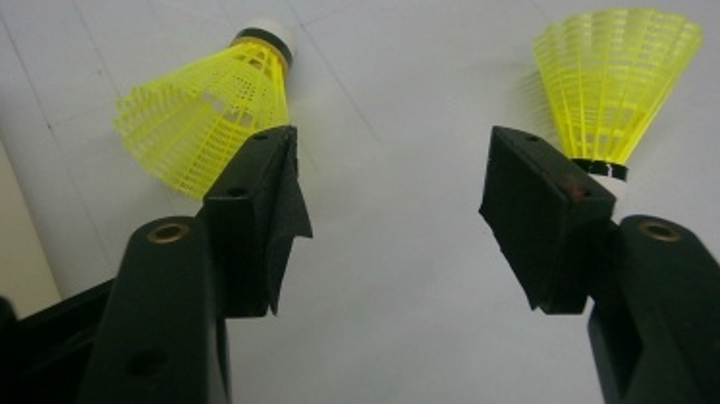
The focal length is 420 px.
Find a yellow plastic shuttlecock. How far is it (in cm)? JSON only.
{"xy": [190, 115], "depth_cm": 17.0}
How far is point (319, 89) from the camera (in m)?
0.199
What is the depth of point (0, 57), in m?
0.186
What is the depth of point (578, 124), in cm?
17.5
